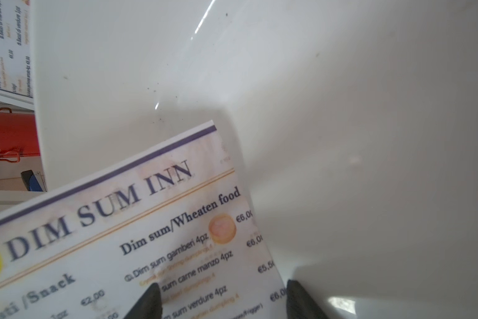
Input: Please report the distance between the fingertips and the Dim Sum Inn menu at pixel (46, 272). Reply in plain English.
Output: The gap from the gripper tips to the Dim Sum Inn menu at pixel (46, 272) is around 8.4 cm.
